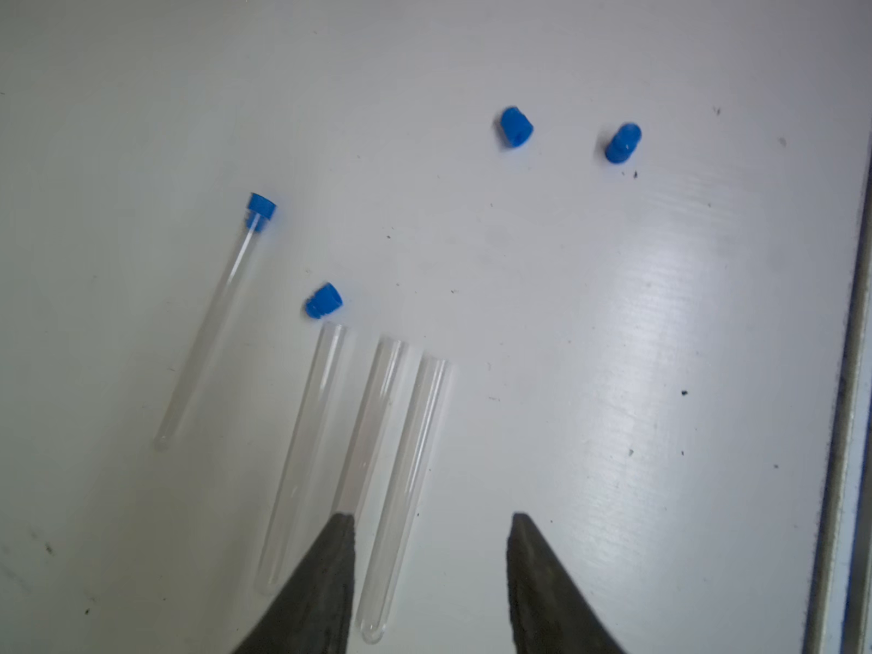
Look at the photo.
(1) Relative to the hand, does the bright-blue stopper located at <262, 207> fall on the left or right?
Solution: left
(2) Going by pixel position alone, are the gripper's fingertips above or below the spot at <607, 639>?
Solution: above
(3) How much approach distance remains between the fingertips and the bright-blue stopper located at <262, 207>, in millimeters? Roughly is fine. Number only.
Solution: 186
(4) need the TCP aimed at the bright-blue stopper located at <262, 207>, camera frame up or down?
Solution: up
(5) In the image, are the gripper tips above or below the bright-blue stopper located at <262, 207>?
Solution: below
